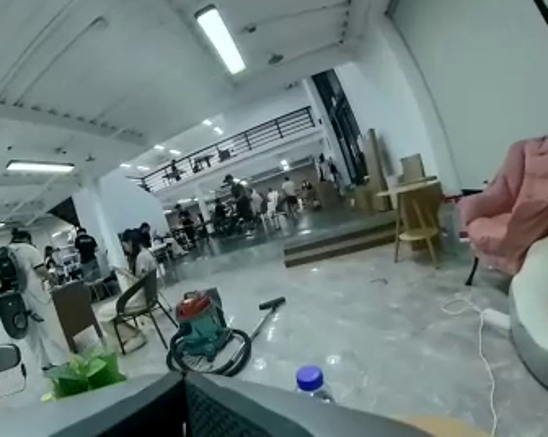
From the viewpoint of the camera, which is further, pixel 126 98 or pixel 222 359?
pixel 126 98

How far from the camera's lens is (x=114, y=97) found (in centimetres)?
259.8

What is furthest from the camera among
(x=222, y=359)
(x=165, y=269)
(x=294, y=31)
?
(x=165, y=269)

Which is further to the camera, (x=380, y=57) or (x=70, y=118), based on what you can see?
(x=380, y=57)

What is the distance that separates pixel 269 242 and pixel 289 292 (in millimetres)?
1687

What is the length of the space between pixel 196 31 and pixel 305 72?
199.9 cm

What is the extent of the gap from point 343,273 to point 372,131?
2395 millimetres

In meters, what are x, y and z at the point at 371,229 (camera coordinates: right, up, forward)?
(1.357, -0.127, 3.602)

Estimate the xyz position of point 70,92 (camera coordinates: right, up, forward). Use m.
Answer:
(-2.121, 1.559, 2.038)

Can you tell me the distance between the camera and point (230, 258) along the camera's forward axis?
4207 millimetres

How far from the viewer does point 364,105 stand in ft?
13.825

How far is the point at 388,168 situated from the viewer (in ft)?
13.693

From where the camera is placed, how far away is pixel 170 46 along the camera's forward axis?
2.296m

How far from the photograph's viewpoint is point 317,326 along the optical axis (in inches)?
68.16

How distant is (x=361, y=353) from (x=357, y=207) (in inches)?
167.08

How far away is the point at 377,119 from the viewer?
155.96 inches

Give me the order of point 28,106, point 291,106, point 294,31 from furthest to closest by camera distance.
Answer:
point 291,106
point 294,31
point 28,106

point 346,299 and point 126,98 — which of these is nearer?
point 346,299

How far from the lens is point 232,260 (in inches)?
165.50

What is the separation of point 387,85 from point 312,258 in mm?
2466

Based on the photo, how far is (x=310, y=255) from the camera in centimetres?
349.5

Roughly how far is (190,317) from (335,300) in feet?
3.991

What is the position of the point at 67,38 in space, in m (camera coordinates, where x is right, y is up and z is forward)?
(-1.580, 1.680, 1.422)
